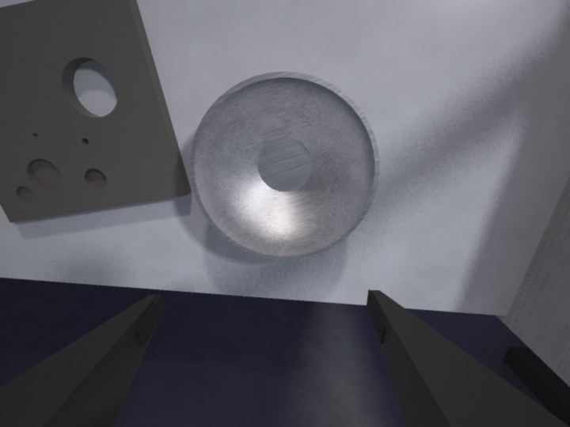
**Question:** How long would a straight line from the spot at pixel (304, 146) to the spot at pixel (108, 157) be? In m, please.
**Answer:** Approx. 0.207 meters

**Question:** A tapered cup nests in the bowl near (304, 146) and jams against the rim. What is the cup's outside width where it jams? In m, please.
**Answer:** Approx. 0.161 meters

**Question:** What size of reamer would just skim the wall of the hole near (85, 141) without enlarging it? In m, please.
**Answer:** Approx. 0.007 meters

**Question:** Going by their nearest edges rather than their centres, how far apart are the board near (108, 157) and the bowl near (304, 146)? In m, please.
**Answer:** Approx. 0.041 meters

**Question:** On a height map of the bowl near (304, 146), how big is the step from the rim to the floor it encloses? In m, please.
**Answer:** Approx. 0.059 meters

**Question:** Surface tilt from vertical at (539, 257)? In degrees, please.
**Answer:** Approx. 0°

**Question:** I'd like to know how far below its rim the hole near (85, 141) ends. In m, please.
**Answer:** Approx. 0.008 meters

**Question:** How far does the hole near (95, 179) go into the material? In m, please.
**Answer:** Approx. 0.008 meters

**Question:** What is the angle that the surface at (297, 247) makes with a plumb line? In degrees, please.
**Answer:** Approx. 17°

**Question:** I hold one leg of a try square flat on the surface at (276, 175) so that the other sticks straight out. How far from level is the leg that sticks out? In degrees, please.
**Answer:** Approx. 90°

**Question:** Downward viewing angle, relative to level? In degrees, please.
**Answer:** Approx. 70°

